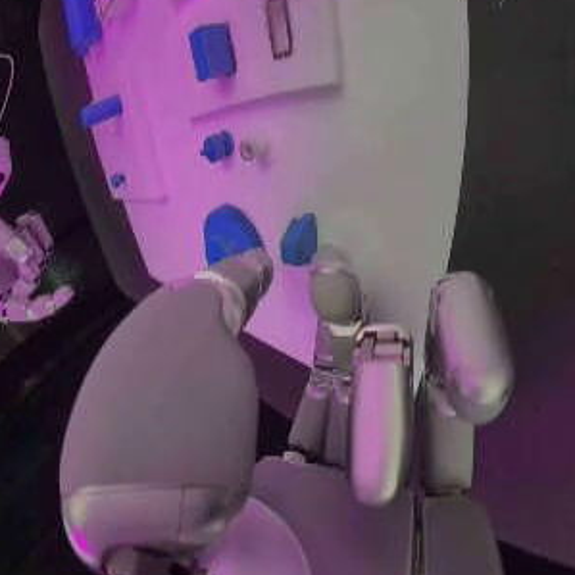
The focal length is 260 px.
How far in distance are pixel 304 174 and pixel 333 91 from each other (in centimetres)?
4.1

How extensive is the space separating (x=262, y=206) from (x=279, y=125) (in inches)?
1.93

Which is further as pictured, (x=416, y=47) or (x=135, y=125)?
(x=135, y=125)

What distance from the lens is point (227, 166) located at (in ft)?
0.569

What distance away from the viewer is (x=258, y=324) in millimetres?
240

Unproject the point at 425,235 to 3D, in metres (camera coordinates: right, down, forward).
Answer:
(0.066, -0.021, 0.115)

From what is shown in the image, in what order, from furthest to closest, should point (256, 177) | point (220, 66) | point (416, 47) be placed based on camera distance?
point (256, 177) > point (220, 66) > point (416, 47)

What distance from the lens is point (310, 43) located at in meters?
0.097

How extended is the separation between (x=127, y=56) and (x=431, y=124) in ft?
0.803

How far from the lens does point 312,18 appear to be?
0.091m

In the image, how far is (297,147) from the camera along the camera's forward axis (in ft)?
0.443

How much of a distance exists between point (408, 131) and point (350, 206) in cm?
4.4

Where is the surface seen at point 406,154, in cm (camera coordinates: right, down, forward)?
(5.3, -4.7, 10.4)

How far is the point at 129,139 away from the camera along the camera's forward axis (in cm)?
21.8

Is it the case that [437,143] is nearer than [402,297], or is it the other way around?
[437,143]

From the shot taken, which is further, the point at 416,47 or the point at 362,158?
the point at 362,158

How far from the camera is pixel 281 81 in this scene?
0.113 metres

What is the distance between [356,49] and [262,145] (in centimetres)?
7.1

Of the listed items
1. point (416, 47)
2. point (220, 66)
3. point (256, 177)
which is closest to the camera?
point (416, 47)

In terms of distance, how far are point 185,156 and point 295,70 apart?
4.85 inches

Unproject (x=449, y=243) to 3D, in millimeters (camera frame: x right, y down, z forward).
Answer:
(76, -18, 109)

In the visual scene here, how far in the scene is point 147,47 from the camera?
6.13 inches

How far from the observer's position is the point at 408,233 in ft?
0.395
